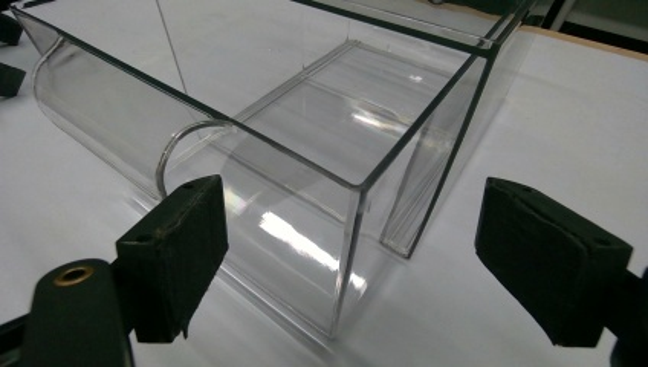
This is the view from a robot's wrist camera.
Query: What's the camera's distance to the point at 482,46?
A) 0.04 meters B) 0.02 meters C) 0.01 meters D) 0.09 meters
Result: D)
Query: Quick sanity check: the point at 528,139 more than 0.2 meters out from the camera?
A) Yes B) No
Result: A)
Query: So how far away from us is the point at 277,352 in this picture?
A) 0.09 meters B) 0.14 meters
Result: B)
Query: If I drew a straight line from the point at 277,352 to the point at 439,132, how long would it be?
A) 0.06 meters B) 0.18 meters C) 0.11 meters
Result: C)
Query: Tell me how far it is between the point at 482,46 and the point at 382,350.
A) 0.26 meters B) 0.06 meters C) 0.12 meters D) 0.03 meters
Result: C)
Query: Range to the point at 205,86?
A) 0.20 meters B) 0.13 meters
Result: A)
